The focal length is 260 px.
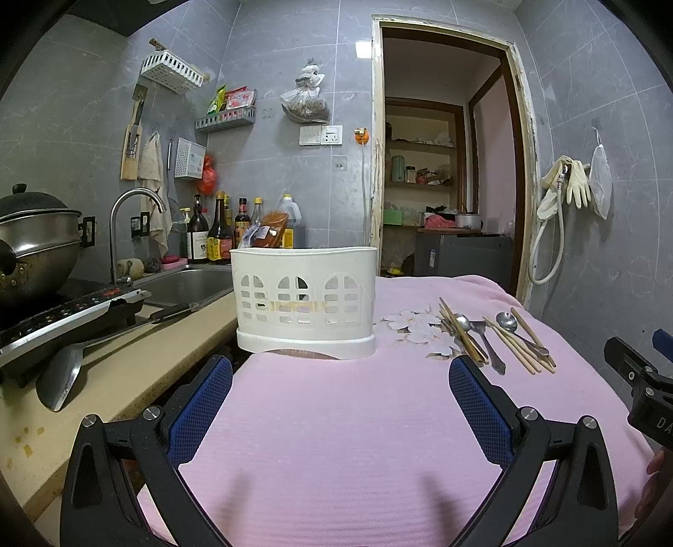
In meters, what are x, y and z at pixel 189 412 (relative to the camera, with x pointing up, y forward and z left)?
(-0.043, 0.068, 0.049)

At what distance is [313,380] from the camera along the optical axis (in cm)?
25.6

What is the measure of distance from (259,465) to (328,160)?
3.277 ft

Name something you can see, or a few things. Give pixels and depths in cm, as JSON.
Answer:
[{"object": "pink cloth", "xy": [337, 442], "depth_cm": 17.3}, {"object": "white utensil holder", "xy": [305, 301], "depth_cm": 29.3}]

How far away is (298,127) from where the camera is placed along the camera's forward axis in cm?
90.9

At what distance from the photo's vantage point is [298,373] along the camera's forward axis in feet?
0.879

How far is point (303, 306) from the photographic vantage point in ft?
0.966

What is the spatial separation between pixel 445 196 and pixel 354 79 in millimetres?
1595

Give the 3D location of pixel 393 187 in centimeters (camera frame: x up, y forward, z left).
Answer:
(86.6, 217.5, -50.4)

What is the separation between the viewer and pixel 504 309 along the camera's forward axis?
0.458 metres

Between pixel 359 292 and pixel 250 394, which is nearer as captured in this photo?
pixel 250 394

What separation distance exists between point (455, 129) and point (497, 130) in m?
0.644

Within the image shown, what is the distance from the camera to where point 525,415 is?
59mm

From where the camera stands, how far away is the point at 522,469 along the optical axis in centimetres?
4.0

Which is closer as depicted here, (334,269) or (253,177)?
(334,269)

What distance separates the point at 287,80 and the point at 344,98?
10.98 inches

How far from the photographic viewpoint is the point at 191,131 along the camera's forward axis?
83.0cm

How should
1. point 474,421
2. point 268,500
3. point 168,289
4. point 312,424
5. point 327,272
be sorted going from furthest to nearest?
point 168,289, point 327,272, point 312,424, point 268,500, point 474,421
